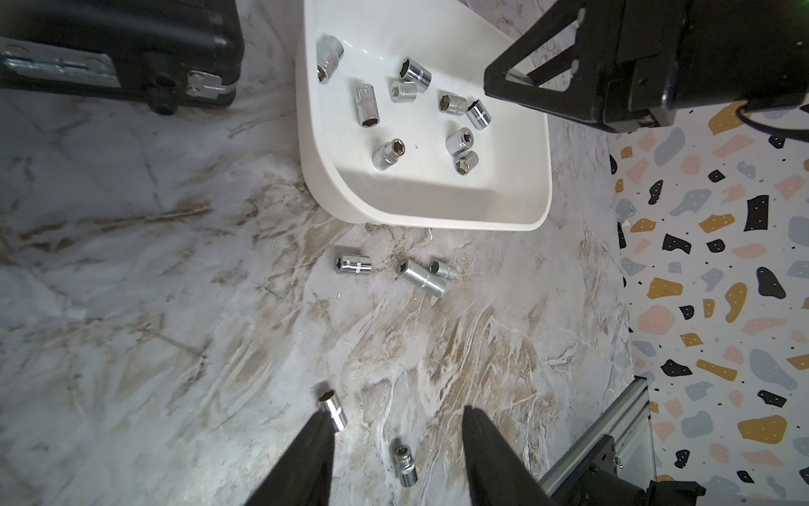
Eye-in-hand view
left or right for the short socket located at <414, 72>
right
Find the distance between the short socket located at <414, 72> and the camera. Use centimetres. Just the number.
25.1
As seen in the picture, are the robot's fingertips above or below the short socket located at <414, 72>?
below
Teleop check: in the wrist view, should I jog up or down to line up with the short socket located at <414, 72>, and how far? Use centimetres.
up: 11.5
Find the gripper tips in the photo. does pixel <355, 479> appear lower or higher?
lower
